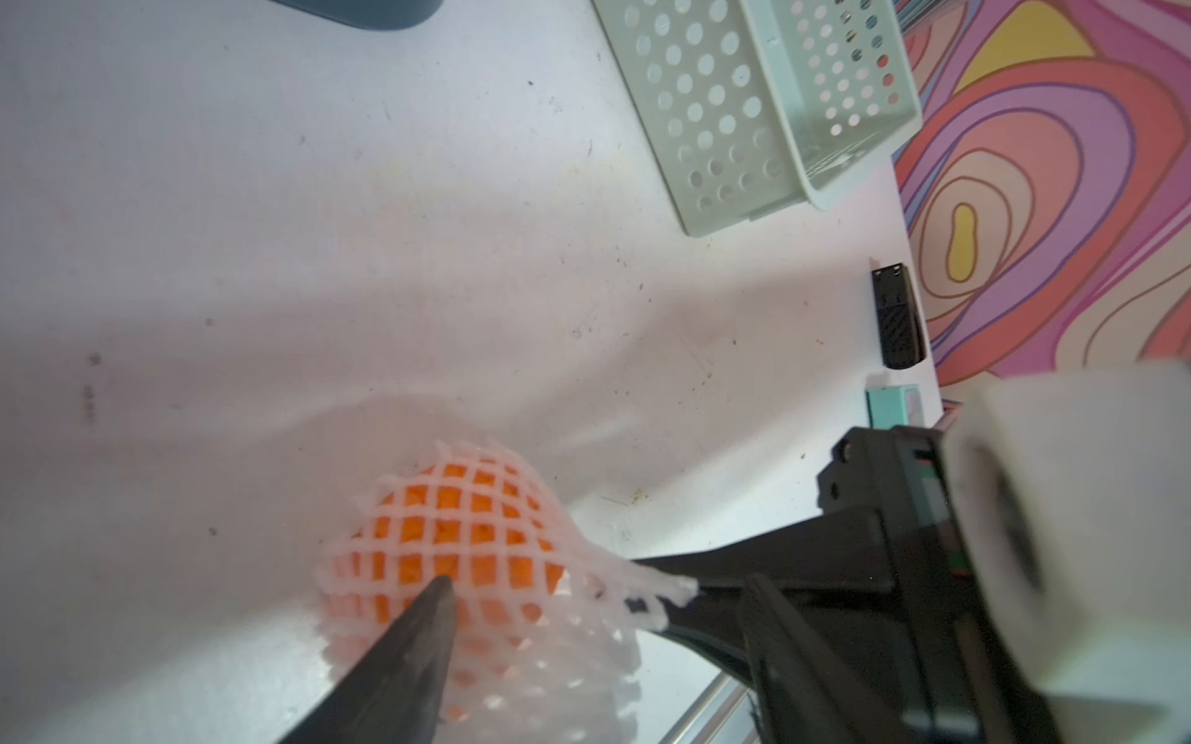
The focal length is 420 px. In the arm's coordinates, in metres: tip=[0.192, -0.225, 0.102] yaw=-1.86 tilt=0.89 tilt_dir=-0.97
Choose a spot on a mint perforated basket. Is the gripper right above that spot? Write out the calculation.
Mint perforated basket: at (775, 97)
Where the gripper would land: (543, 575)
Gap right in the image: about 0.106 m
Gap up in the image: about 0.182 m
Image right, in the arm's axes = (cos(yaw), sin(yaw)) = (cos(-1.86), sin(-1.86)) = (-0.285, -0.958)
Image up, in the arm's axes = (-sin(yaw), cos(yaw)) = (0.958, -0.285)
Move = gap right * image right + gap up * image up = 0.106 * (-0.285, -0.958) + 0.182 * (0.958, -0.285) = (0.144, -0.153) m
Target = tip + move = (0.192, -0.225) + (0.144, -0.153) = (0.336, -0.378) m
Distance to move = sqrt(0.144^2 + (-0.153)^2) = 0.210 m
Lined up (within 0.02 m)? 0.210 >= 0.02, so no
